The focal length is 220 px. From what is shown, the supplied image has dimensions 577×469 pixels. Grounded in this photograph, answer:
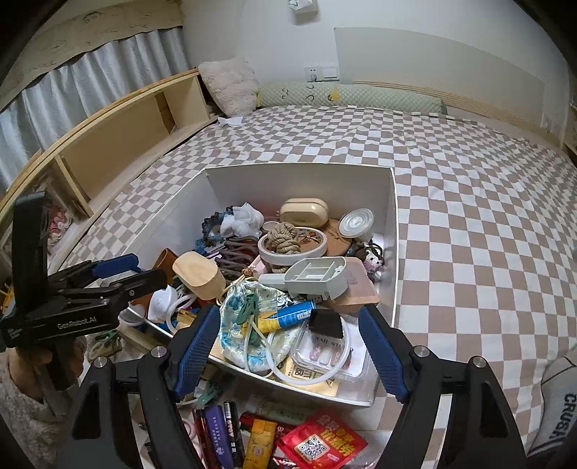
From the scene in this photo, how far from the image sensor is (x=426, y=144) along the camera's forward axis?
506 millimetres

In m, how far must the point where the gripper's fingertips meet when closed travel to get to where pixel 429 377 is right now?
0.087

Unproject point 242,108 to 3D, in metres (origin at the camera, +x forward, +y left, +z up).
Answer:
(0.852, 0.219, 0.633)

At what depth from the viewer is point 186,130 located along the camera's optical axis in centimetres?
86.1

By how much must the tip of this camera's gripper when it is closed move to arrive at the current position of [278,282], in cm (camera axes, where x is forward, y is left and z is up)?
(11.2, 1.4, -0.1)

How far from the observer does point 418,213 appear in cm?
33.7

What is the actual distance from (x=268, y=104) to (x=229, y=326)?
1057mm

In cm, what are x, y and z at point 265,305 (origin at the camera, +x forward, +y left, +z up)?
(22.9, 2.7, -6.1)

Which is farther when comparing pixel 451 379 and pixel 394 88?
pixel 394 88

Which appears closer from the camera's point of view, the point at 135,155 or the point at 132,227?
the point at 132,227

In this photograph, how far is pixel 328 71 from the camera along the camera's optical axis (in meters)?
0.817

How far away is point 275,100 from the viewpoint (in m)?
0.899

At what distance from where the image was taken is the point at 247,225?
0.304 m

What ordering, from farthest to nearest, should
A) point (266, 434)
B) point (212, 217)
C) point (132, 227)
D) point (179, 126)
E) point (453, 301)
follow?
point (179, 126), point (132, 227), point (212, 217), point (453, 301), point (266, 434)

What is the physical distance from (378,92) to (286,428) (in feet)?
3.595

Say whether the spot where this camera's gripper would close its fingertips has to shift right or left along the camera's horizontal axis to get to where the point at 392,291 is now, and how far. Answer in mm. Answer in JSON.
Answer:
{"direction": "right", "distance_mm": 73}

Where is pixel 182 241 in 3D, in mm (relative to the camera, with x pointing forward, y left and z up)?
(328, 174, 11)

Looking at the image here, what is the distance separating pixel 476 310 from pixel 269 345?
0.855ft

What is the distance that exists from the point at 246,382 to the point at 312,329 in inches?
4.12

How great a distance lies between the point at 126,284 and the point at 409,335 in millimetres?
282

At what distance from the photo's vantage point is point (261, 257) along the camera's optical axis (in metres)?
0.274

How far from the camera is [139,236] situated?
9.90 inches

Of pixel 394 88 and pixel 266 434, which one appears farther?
pixel 394 88

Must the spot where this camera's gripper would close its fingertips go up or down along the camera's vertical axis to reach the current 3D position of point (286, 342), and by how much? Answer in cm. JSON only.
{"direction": "down", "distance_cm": 5.4}

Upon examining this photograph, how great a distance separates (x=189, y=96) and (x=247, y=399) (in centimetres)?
113.5

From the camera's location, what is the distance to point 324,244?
0.864 ft

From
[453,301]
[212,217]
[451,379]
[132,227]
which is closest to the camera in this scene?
[451,379]
